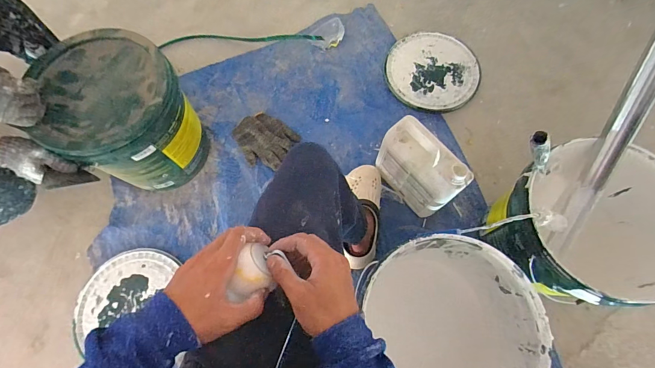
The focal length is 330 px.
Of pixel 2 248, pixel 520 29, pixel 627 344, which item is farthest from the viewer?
pixel 520 29

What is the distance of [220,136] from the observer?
99.6 centimetres

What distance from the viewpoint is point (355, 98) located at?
1.026m

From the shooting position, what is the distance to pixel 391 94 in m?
1.035

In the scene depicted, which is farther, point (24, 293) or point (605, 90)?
point (605, 90)

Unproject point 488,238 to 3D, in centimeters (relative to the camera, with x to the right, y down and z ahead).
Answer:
(37.3, 12.6, 77.6)

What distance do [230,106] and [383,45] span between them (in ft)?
1.735

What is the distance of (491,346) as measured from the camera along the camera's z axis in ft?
2.194

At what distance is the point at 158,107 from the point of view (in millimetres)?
686

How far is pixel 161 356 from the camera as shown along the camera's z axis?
280mm

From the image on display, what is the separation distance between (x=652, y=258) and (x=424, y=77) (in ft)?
2.267

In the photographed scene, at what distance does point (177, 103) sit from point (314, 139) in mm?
388

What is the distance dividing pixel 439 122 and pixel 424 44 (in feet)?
0.866

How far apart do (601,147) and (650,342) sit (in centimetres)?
53.3

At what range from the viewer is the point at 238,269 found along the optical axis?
33.3 centimetres

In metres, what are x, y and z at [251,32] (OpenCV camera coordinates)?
(-0.252, -0.507, 1.115)

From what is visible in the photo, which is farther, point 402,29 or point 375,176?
point 402,29

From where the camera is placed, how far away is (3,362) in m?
0.809

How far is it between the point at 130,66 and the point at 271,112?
396 millimetres

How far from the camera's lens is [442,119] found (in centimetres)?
101.1

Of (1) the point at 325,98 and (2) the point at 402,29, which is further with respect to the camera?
(2) the point at 402,29

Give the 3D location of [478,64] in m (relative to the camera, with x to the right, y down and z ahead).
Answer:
(0.472, -0.376, 1.047)

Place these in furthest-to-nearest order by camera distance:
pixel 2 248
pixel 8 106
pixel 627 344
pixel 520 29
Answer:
pixel 520 29 → pixel 2 248 → pixel 627 344 → pixel 8 106
